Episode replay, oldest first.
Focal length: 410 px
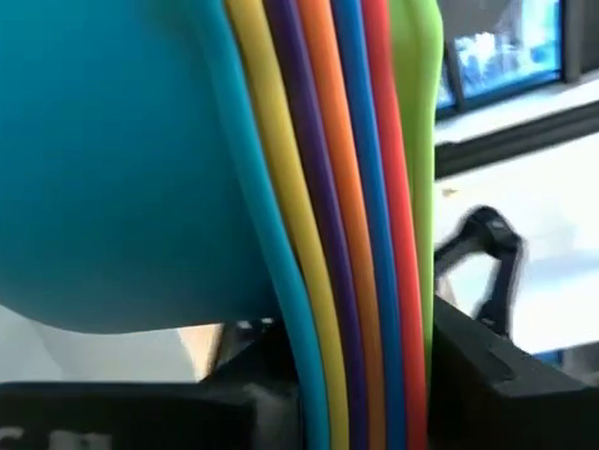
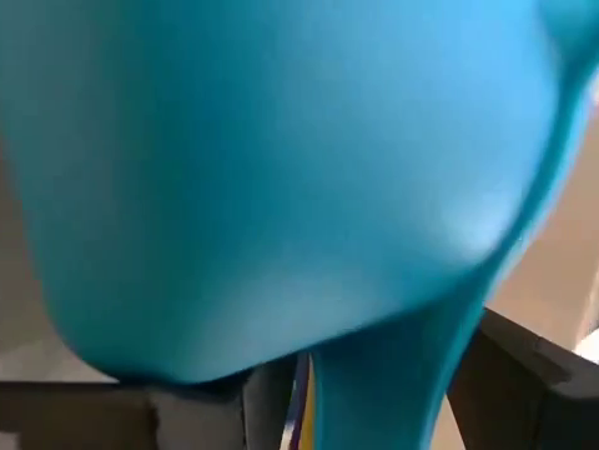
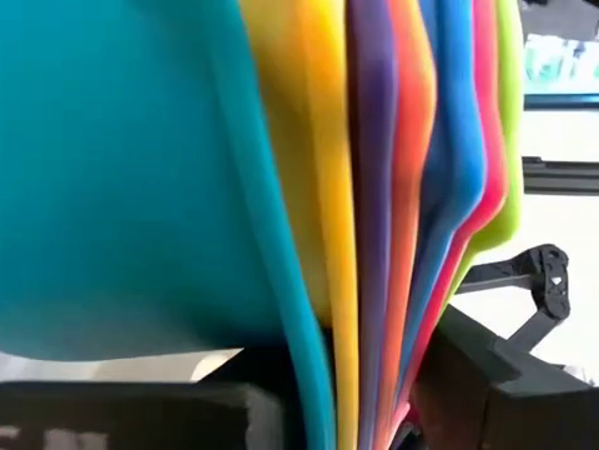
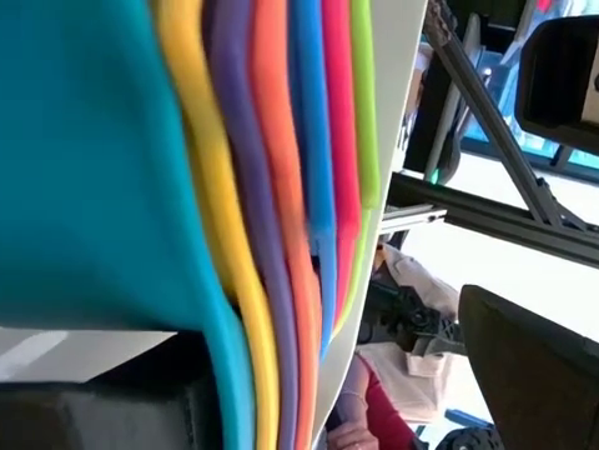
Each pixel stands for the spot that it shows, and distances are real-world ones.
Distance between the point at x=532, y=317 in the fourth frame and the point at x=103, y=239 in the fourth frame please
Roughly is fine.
82 mm
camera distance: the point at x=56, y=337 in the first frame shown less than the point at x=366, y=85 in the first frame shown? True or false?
False
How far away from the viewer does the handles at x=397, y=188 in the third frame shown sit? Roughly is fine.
63 mm
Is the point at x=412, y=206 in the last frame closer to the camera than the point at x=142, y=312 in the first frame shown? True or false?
False
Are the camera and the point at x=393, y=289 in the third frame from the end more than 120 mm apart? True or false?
False
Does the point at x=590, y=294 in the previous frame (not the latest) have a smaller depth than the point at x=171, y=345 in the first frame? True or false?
False
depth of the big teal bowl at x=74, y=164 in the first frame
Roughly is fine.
72 mm
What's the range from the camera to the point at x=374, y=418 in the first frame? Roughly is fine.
73 mm
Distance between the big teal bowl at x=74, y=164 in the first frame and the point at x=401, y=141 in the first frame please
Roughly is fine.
56 mm
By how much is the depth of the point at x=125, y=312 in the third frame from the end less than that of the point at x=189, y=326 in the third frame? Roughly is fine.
22 mm
